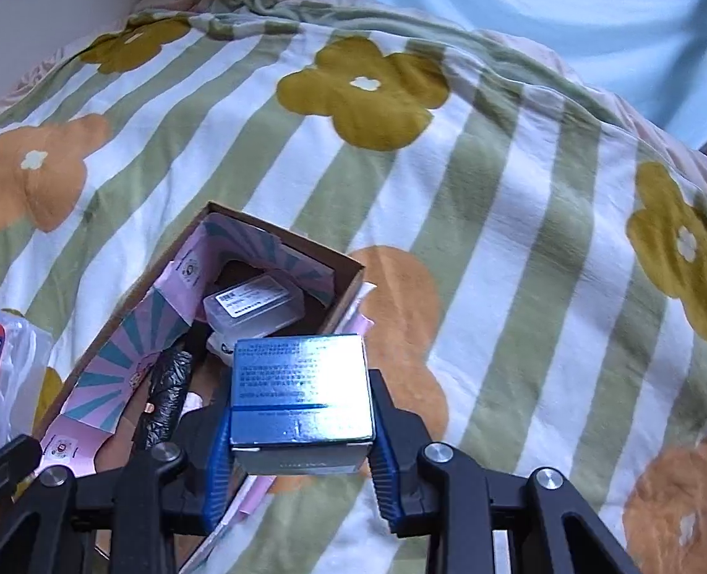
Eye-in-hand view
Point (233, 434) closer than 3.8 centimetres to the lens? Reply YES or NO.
NO
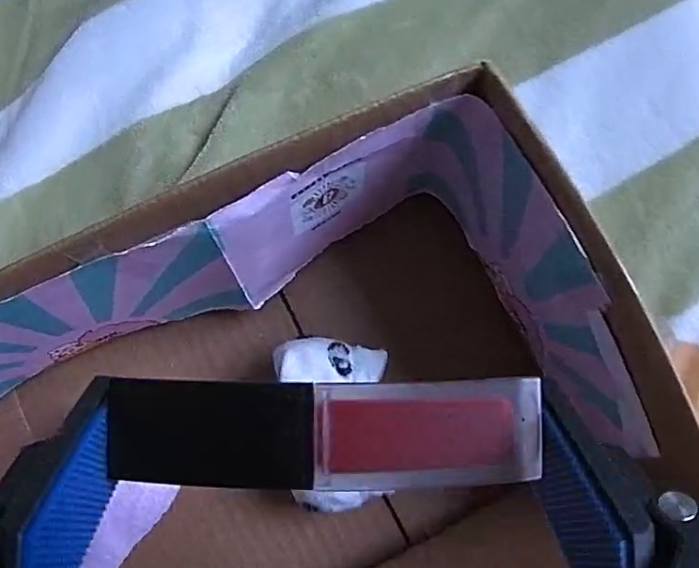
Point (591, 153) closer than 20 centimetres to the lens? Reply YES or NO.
NO
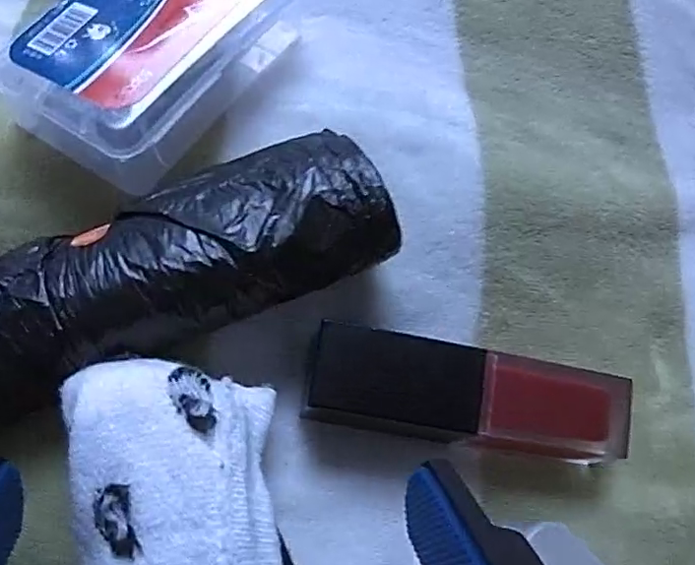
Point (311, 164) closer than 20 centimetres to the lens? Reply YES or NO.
YES
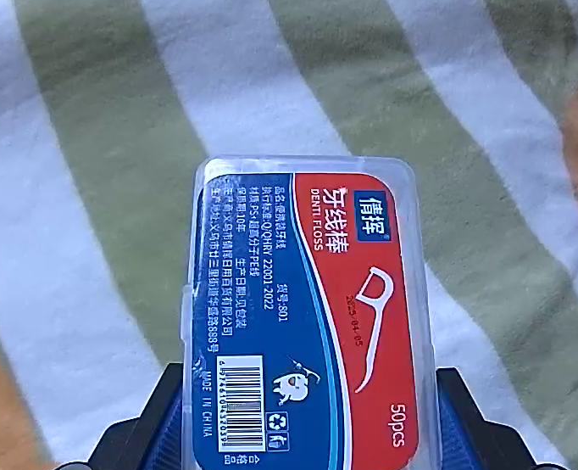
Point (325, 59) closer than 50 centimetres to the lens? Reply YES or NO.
YES
